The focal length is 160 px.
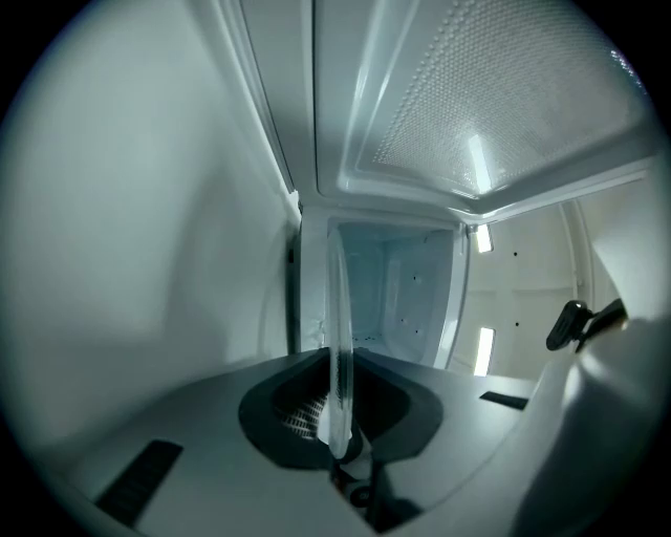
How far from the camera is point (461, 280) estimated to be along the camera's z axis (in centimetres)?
19.2

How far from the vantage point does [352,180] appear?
0.382 ft

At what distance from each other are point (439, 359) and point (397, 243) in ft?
0.854

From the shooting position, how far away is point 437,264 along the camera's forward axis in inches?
8.68

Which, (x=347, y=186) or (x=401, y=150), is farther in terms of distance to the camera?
(x=347, y=186)

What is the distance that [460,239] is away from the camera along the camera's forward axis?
0.616 feet

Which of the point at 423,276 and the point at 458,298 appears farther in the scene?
the point at 423,276

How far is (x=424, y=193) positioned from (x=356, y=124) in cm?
9.0

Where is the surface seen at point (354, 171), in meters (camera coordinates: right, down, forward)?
(0.013, -0.074, 0.109)

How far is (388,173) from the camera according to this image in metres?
0.109

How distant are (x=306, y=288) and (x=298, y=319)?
1.55 inches

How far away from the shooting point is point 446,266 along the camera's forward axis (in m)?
0.201

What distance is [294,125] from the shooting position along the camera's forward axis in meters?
0.061

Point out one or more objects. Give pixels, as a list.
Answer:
- clear glass turntable plate (339, 346)

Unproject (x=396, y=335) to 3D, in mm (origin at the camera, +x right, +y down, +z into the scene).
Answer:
(146, 167, 364)

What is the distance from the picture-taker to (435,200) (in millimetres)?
131

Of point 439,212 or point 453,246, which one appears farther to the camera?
point 453,246

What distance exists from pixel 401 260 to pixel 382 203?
25.0 cm
